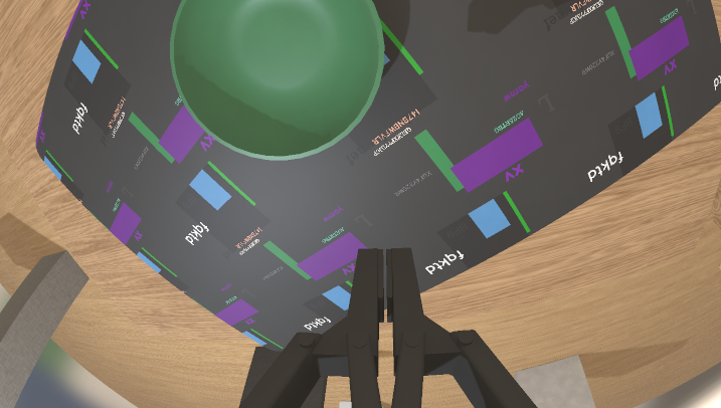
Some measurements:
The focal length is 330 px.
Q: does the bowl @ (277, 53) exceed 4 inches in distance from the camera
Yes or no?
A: yes
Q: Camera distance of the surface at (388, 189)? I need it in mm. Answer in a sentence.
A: The z-distance from the camera to the surface at (388, 189) is 250 millimetres.
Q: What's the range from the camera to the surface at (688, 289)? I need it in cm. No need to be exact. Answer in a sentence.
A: Measured from the camera, the surface at (688, 289) is 121 centimetres away.
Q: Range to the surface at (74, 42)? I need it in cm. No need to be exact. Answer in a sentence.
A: The surface at (74, 42) has a depth from the camera of 19 centimetres.
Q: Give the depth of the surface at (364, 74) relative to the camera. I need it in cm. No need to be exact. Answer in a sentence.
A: The surface at (364, 74) is at a depth of 18 centimetres.
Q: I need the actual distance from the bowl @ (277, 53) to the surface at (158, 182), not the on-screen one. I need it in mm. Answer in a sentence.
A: As the crow flies, the bowl @ (277, 53) to the surface at (158, 182) is 169 millimetres.
